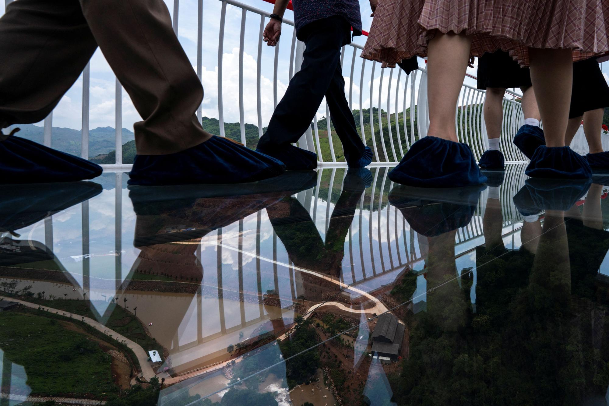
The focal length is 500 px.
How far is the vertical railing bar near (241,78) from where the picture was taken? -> 12.7 ft.
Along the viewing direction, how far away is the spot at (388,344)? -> 1.7 ft.
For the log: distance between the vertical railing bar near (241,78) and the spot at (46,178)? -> 7.7 ft.
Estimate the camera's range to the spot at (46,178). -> 5.6 ft.
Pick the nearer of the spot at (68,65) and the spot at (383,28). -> The spot at (68,65).
